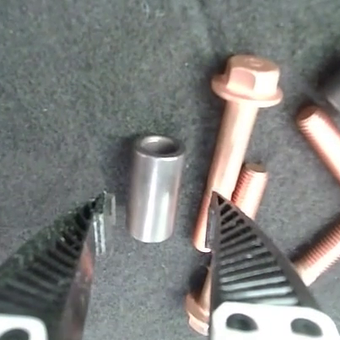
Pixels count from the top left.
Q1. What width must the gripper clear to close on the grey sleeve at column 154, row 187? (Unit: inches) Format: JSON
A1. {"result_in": 0.7}

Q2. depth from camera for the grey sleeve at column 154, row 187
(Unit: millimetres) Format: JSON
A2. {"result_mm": 133}

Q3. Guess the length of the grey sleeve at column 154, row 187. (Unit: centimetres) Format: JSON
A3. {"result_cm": 4.0}

